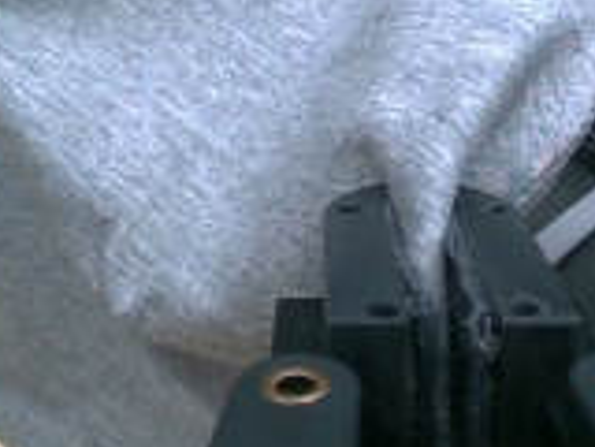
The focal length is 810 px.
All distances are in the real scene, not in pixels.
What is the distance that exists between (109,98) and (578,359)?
0.381 ft

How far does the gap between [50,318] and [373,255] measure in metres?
0.116

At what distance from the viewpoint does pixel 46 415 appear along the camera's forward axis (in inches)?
7.64

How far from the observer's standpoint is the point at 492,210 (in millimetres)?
99

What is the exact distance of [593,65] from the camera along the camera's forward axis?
0.122 metres

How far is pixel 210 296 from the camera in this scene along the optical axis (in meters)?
0.143

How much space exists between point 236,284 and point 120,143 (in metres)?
0.043

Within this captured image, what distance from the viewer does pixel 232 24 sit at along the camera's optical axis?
0.530 ft

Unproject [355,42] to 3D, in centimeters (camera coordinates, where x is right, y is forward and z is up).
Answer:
(1.0, 13.8, 3.1)

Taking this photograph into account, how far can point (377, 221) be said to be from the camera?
9.5 centimetres

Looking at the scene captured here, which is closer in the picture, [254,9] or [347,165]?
[347,165]

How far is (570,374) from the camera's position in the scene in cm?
6.9

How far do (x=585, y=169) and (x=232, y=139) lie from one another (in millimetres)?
1743

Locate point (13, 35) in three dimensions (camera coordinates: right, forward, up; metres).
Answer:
(-0.058, 0.169, 0.039)

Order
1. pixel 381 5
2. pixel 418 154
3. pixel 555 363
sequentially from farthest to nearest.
pixel 381 5, pixel 418 154, pixel 555 363

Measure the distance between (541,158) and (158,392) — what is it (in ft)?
0.314

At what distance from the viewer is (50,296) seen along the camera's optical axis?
0.596 ft

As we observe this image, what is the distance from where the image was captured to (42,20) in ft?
0.554

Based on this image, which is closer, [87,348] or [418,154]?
[418,154]

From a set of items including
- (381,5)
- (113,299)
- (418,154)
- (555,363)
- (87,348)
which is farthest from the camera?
(87,348)

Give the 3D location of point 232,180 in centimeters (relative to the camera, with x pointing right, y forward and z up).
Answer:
(-1.2, 15.0, 0.8)

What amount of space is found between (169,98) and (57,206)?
0.103 feet

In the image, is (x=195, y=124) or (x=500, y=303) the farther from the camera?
(x=195, y=124)
